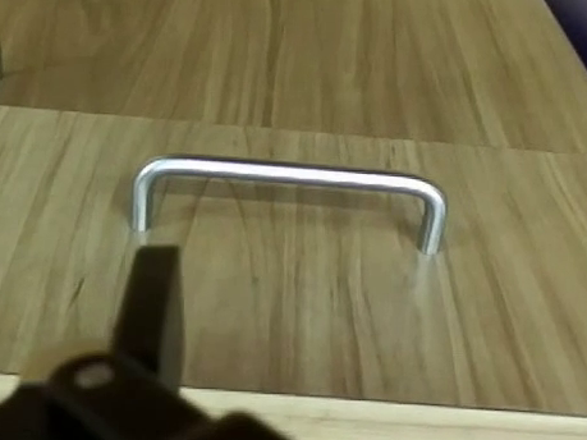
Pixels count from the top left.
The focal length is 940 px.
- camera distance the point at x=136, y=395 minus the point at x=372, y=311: -19.8 cm
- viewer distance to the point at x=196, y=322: 29.6 cm
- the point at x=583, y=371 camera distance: 29.8 cm
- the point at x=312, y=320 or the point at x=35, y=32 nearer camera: The point at x=312, y=320
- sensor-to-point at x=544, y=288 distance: 33.1 cm
